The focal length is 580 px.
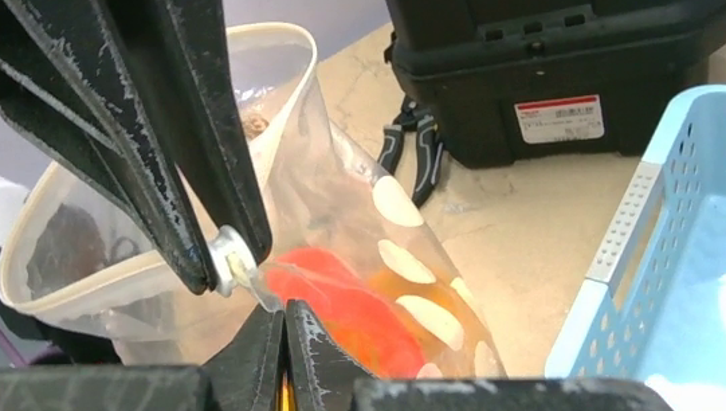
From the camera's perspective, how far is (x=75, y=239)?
0.24m

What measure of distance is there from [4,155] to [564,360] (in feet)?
2.13

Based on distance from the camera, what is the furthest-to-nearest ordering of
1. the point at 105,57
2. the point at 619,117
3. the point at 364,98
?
the point at 364,98 > the point at 619,117 > the point at 105,57

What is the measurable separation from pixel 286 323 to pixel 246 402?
45mm

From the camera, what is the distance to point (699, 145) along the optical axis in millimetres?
358

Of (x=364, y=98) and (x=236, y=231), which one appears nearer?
(x=236, y=231)

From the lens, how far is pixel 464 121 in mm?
446

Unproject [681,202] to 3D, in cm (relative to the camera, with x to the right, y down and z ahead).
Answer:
(18.0, -0.3, 35.5)

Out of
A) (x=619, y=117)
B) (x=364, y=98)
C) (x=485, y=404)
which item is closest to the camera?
(x=485, y=404)

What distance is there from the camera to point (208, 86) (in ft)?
0.39

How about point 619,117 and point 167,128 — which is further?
point 619,117

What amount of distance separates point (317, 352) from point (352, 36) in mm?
673

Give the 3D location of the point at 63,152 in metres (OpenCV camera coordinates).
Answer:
(-0.078, -0.014, 0.143)

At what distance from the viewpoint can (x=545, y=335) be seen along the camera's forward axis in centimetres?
37.3

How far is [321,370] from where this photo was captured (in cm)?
9.4

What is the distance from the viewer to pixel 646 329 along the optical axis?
0.34 metres

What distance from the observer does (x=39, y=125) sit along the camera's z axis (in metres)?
0.14

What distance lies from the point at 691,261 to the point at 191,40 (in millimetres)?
346

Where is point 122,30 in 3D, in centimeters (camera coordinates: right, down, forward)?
(-5.1, -3.7, 11.6)

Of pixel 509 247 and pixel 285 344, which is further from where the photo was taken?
pixel 509 247

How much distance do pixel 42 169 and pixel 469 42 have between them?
0.55m

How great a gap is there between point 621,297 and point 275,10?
20.47 inches

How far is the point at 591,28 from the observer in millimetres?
358
